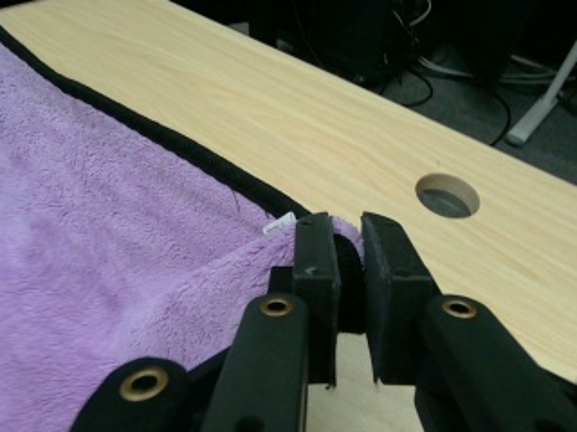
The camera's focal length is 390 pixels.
Depth of pixel (0,211) from the viewer?
A: 0.25 m
B: 0.13 m
Answer: A
Is pixel (538,74) nearer than 0.9 m to the camera or not?
A: No
B: Yes
Answer: A
How far apart are pixel (408,260) and pixel (352,144) in real space, point to point?
A: 0.52 m
B: 1.01 m
C: 0.27 m
D: 1.95 m
Answer: C
distance pixel (554,108) and pixel (549,94)
A: 0.20 m
B: 0.40 m
C: 0.10 m
Answer: C
Tell me the distance from the camera to pixel (549,94).
A: 0.64 m
B: 1.03 m
C: 1.65 m
D: 0.40 m
Answer: C
Are the camera and pixel (554,108) more than 4 m apart?
A: Yes
B: No
Answer: B
